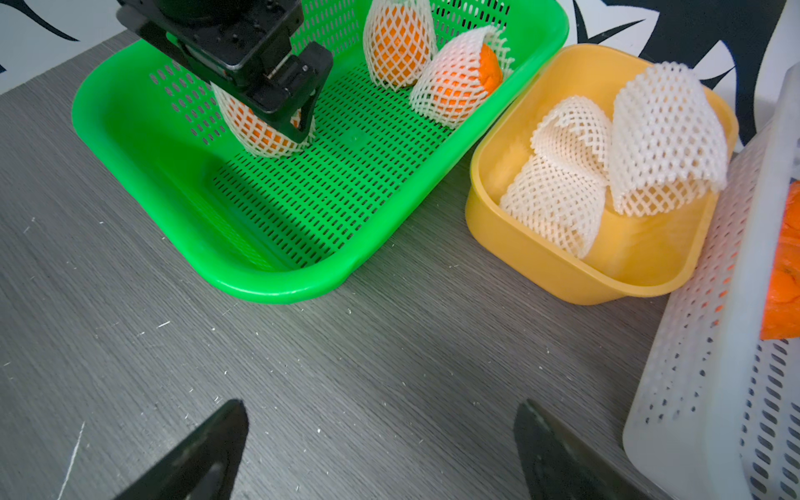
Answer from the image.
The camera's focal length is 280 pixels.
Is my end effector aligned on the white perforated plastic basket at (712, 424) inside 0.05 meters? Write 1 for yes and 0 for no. 0
